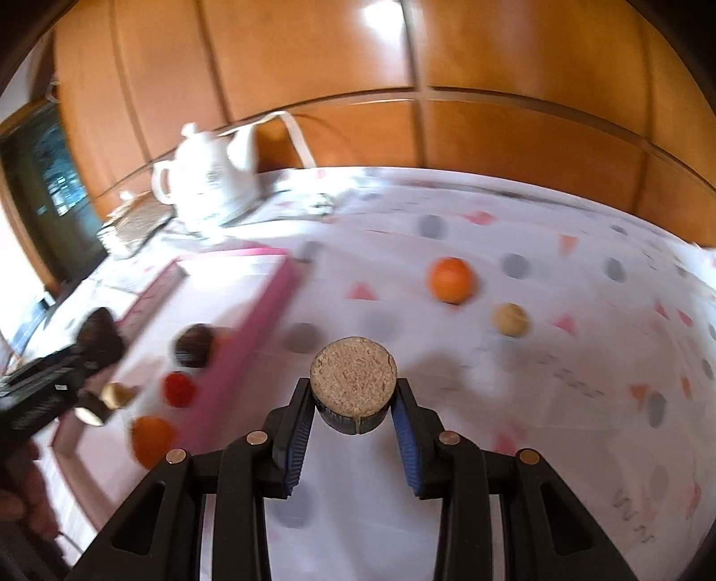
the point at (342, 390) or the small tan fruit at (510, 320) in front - the point at (342, 390)
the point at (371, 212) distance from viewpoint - 34.5 cm
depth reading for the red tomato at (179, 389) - 16.9 cm
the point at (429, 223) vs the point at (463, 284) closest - the point at (463, 284)
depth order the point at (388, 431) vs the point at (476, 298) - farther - the point at (476, 298)
